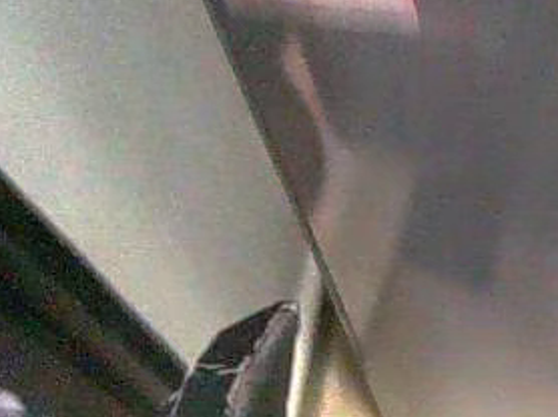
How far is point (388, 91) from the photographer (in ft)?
1.071

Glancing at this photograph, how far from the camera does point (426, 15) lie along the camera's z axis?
0.928 feet

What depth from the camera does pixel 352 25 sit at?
0.976 ft

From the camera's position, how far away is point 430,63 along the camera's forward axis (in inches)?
12.01

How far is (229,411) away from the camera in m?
0.084

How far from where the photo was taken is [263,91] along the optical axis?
35.6cm

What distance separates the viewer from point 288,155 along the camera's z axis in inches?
15.90

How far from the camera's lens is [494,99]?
1.029 feet
